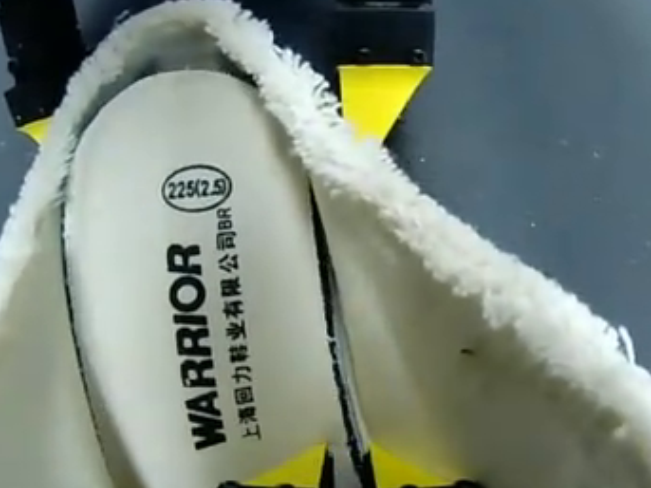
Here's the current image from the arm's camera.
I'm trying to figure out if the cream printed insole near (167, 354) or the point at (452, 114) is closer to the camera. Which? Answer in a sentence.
Between the cream printed insole near (167, 354) and the point at (452, 114), the lens is nearest to the cream printed insole near (167, 354).

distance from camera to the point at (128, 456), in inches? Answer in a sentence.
The point at (128, 456) sits 3.2 inches from the camera.

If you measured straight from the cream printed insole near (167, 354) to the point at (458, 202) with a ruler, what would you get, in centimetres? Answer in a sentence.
The real-world distance between the cream printed insole near (167, 354) and the point at (458, 202) is approximately 9.3 centimetres.

